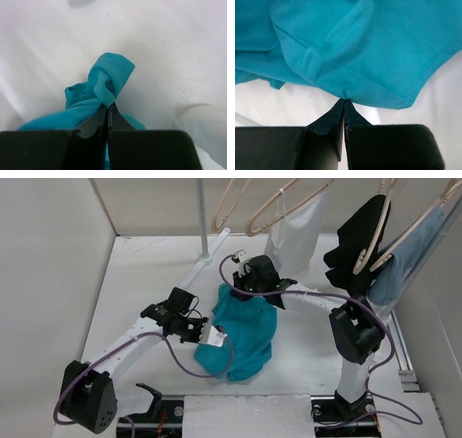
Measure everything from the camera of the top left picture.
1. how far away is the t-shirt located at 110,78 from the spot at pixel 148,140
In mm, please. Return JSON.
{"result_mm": 108}
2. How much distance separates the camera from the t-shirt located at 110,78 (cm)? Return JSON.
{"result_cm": 13.8}
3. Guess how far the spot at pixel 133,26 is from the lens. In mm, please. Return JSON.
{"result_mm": 240}
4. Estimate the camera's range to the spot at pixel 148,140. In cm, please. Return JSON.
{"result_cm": 3.3}
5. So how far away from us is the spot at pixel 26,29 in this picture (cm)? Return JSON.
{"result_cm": 29.4}
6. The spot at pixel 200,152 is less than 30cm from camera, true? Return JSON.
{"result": true}
